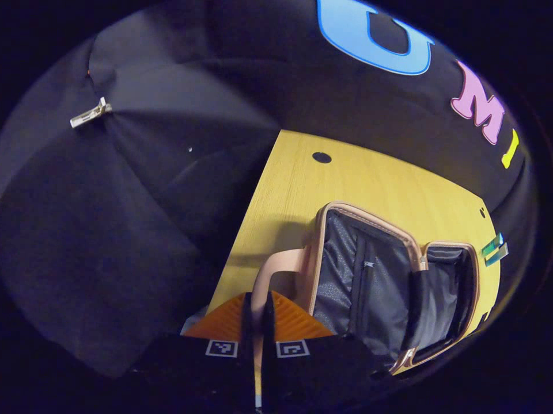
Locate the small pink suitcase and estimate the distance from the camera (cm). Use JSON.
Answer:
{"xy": [369, 270], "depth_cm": 22.2}

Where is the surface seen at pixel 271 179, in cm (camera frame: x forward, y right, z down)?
(42.8, -1.2, -7.5)

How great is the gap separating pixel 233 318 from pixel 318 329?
0.05 metres

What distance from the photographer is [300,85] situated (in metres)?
0.36

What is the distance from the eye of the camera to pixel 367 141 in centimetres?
49.9

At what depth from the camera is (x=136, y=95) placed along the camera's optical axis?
23.7cm

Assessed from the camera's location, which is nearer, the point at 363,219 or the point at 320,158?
the point at 363,219

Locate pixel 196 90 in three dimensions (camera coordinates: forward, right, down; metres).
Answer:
(0.334, -0.187, -0.328)

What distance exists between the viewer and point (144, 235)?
343 mm

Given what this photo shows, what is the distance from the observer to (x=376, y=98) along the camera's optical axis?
1.110 feet

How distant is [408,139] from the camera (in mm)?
423

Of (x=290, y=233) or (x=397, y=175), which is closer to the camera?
(x=290, y=233)

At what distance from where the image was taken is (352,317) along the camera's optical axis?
0.18 m

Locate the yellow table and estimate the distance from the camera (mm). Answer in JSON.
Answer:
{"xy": [352, 178], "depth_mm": 453}

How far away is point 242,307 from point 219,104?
1.623 ft

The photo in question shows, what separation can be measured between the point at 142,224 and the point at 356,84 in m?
0.63

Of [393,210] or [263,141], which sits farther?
[263,141]

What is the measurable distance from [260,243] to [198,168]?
312 millimetres

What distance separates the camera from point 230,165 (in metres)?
0.54
